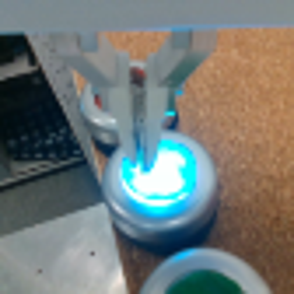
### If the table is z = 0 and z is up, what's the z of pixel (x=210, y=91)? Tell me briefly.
It's 0 millimetres up.

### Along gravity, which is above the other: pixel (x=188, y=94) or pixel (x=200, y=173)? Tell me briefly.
It's pixel (x=200, y=173).

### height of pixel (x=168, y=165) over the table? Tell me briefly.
It's 43 millimetres up.

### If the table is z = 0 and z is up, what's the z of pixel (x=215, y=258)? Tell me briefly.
It's 36 millimetres up.

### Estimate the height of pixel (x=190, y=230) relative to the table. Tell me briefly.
Its height is 24 millimetres.

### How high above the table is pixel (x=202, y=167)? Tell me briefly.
Its height is 38 millimetres.

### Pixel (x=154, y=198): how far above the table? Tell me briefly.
It's 42 millimetres up.

